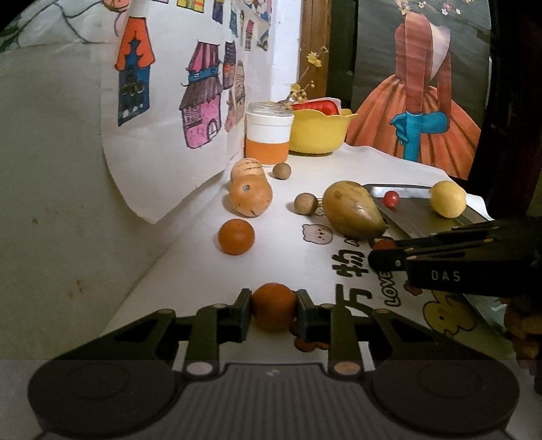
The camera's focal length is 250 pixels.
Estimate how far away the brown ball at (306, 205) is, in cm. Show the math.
Physical span ≈ 2.5 cm
Edges: (306, 193), (306, 215)
Span in pixels = 215 − 193 = 22 px
Depth = focal length × physical span ÷ span in pixels = 250 × 2.5 ÷ 22 = 28.4 cm
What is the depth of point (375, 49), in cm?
64.3
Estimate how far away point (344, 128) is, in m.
0.479
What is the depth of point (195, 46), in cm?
17.4
